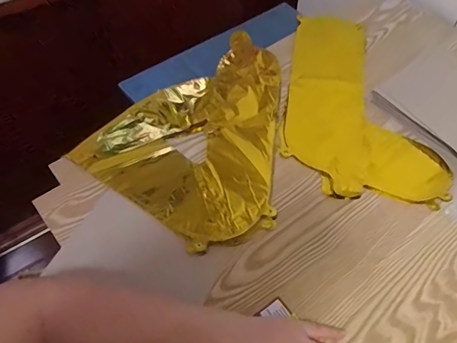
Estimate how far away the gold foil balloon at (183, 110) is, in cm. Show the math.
Endpoints: (97, 179), (273, 54)
True size ≈ 32.4 cm
Size in pixels = √((273 − 97)² + (179 − 54)²) = 216 px
Focal length ≈ 400 px
Distance from the camera = focal length × true size / size in pixels = 400 × 32.4 / 216 = 60.0 cm
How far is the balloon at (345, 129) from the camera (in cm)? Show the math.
Endpoints: (351, 21), (351, 198)
True size ≈ 29.0 cm
Size in pixels = 198 − 21 = 177 px
Distance from the camera = focal length × true size / size in pixels = 400 × 29.0 / 177 = 65.5 cm
